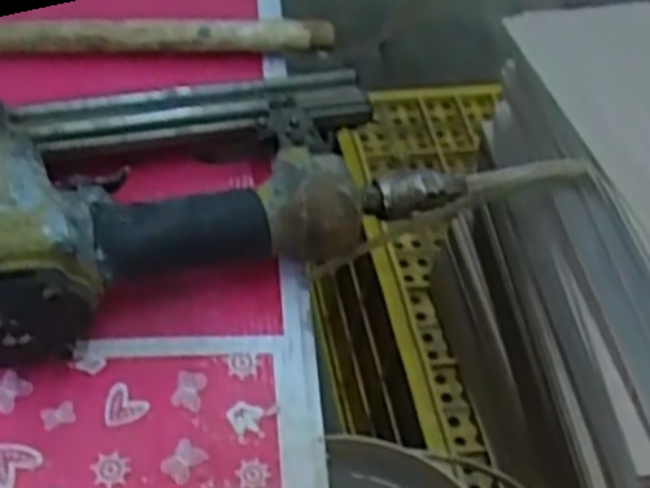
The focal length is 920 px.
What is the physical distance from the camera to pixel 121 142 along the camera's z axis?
487mm

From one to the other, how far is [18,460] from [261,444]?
0.10 meters

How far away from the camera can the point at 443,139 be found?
1.13m

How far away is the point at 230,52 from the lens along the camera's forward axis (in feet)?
1.84

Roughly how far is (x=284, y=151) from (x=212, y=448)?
0.16 meters

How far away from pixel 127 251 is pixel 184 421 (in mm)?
81

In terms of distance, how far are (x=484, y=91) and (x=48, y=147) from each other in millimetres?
803

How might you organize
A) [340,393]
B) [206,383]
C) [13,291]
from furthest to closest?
[340,393] > [206,383] > [13,291]

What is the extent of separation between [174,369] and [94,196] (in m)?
0.09

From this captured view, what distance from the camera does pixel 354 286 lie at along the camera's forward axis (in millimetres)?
1010

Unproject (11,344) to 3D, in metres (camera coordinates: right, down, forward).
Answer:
(-0.134, 0.043, 0.389)

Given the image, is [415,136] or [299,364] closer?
[299,364]

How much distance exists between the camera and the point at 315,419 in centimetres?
41.8

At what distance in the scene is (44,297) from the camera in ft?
1.24

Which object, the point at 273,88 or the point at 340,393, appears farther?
the point at 340,393

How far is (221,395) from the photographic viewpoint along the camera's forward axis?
16.69 inches

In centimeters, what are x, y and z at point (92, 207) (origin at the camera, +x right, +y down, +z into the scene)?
(-10.8, -1.7, 42.7)

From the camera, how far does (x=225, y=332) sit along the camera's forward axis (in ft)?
1.49

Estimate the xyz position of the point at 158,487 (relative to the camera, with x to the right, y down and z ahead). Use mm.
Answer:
(-70, 103, 389)

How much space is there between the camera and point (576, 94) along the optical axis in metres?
0.75

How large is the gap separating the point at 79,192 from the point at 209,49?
162 millimetres

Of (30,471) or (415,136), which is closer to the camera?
(30,471)

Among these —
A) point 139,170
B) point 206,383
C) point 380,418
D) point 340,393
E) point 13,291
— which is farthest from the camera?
point 340,393
